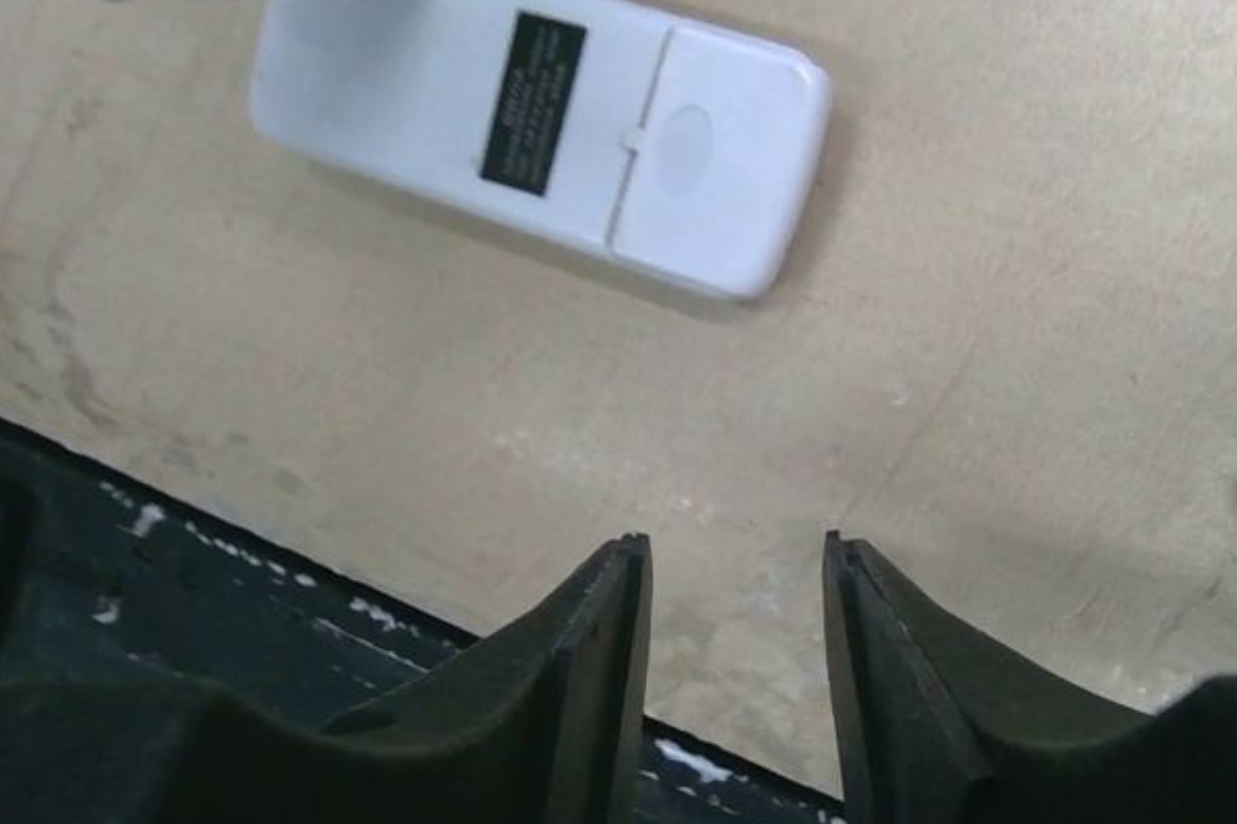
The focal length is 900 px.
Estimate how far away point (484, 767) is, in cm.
6.0
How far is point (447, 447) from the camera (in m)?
0.228
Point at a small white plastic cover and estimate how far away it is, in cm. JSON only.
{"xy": [730, 141], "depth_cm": 18.4}
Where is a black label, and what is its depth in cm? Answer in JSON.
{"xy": [548, 44], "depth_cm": 19.1}
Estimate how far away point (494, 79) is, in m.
0.194
